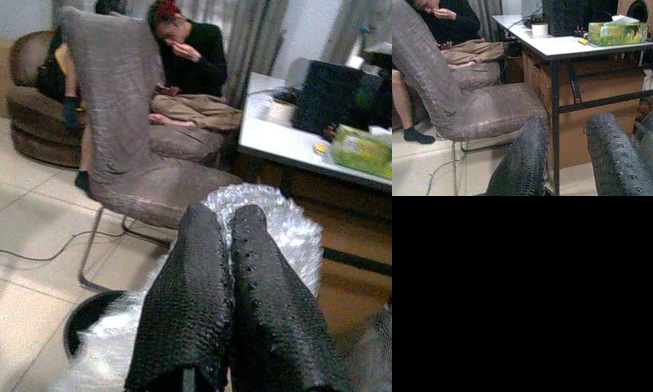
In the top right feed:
Would the green tissue box at (617, 31) make it through a 40 mm-wide passage? Return JSON.

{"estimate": false}

How far from the camera would you say the green tissue box at (617, 31) is? (Unit: mm) A rough figure will do. Return JSON.

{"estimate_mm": 720}

The desk at (589, 45) and the green tissue box at (617, 31): distance? (Unit: mm) A rough figure will do. Return JSON.

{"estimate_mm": 102}

